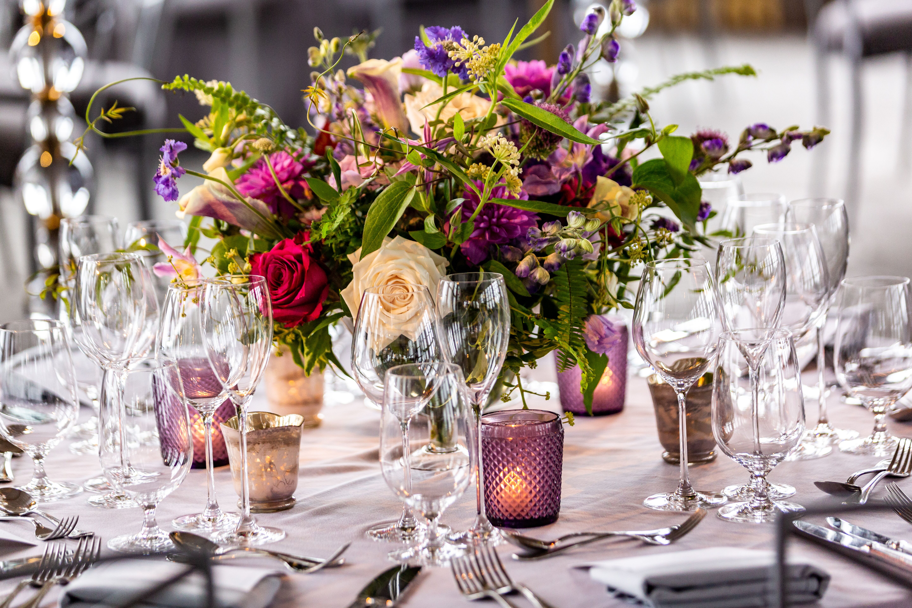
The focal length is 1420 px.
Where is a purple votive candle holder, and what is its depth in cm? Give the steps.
Pixel: (522, 467)
Edge pixels: (522, 409), (522, 527)
Size in pixels = 527 - 409 = 118 px
Actual size: about 9.5 cm
Depth = focal length * actual size / size in pixels = 1420 * 9.5 / 118 = 114.3 cm
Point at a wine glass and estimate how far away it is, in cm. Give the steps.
Pixel: (240, 371)
Edge pixels: (234, 274), (249, 544)
Size in pixels = sqrt((249 - 234)^2 + (544 - 274)^2) = 270 px
Actual size: about 21.9 cm
Depth = focal length * actual size / size in pixels = 1420 * 21.9 / 270 = 115.2 cm
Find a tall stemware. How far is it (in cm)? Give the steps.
Pixel: (477, 361)
Edge pixels: (473, 273), (481, 541)
Size in pixels = sqrt((481 - 473)^2 + (541 - 273)^2) = 268 px
Actual size: about 21.4 cm
Depth = focal length * actual size / size in pixels = 1420 * 21.4 / 268 = 113.4 cm
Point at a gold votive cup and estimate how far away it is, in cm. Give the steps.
Pixel: (266, 458)
Edge pixels: (263, 412), (271, 512)
Size in pixels = sqrt((271 - 263)^2 + (512 - 412)^2) = 100 px
Actual size: about 8.6 cm
Depth = focal length * actual size / size in pixels = 1420 * 8.6 / 100 = 122.1 cm
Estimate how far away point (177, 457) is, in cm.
112.4
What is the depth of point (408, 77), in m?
1.363
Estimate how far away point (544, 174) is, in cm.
127.9
